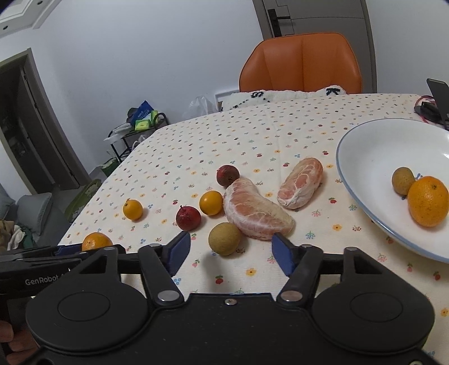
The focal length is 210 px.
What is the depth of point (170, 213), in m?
0.239
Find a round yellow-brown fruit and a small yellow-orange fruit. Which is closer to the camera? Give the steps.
Round yellow-brown fruit: at (224, 239), depth ≈ 16.5 cm
Small yellow-orange fruit: at (210, 202), depth ≈ 20.8 cm
Compare the depths: 16.5 < 20.8
Answer: round yellow-brown fruit
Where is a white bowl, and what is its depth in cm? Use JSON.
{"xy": [364, 157], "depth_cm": 19.4}
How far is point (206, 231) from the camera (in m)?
0.202
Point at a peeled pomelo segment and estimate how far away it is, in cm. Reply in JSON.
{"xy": [257, 209], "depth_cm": 18.2}
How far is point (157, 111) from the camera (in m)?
1.731
